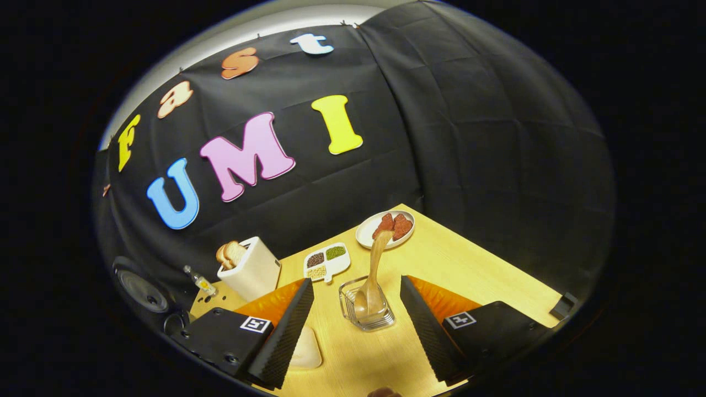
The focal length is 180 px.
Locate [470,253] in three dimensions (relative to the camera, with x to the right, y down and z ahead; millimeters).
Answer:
(291, 145, 359)

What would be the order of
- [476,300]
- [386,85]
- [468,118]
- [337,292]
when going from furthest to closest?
1. [386,85]
2. [468,118]
3. [337,292]
4. [476,300]

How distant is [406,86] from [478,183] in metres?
0.674

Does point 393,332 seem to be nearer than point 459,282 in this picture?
Yes

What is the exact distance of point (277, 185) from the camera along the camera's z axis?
0.684 metres

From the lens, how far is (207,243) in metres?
0.589

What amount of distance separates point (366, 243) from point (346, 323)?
11.65 inches

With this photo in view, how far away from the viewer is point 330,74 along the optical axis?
2.137ft

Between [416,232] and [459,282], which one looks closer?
[459,282]

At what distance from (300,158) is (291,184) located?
0.434 ft

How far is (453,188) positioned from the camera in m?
0.835

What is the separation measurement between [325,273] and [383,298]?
25.5 cm

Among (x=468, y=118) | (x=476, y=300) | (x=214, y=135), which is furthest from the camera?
(x=468, y=118)

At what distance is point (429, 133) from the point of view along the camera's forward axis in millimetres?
775

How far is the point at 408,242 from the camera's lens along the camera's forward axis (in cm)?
50.1

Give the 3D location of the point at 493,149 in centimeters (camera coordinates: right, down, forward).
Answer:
(61.1, -26.9, 56.7)

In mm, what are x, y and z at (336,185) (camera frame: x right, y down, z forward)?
(-82, -88, 785)

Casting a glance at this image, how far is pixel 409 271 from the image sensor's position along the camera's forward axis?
0.398 m

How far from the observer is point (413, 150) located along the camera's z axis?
0.912 m

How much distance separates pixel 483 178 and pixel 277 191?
0.938 meters

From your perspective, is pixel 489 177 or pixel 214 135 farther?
pixel 489 177

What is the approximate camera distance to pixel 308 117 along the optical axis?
0.670 meters

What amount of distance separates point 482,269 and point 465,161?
0.621 m
